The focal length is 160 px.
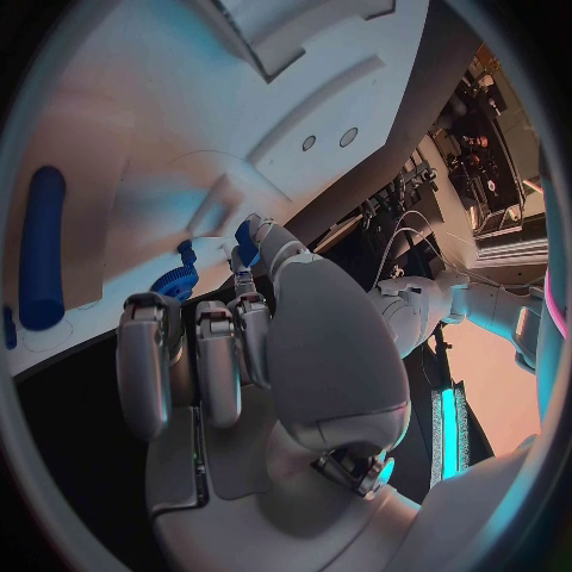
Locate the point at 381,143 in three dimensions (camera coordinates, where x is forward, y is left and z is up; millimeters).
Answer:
(168, -143, 161)

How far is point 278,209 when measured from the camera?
0.183 meters

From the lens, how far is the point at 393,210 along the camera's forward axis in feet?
1.956

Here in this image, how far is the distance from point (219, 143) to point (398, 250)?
1.542 meters

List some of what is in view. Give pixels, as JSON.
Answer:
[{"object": "small blue peg", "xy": [247, 238]}]

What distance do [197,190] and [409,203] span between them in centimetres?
147.0

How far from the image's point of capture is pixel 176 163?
6.6cm

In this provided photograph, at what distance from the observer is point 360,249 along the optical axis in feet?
6.975

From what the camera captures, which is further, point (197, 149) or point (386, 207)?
point (386, 207)

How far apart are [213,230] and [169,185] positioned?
0.062m

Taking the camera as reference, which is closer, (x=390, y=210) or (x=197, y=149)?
(x=197, y=149)

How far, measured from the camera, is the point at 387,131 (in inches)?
5.69

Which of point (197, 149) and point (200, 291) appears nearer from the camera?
point (197, 149)

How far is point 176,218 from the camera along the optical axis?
3.92 inches

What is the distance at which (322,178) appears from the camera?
0.572 ft

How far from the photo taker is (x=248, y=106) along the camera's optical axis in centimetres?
6.3

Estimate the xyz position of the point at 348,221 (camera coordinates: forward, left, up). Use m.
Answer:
(1.390, -0.632, 0.483)

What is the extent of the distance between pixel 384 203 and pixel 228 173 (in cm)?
75.1
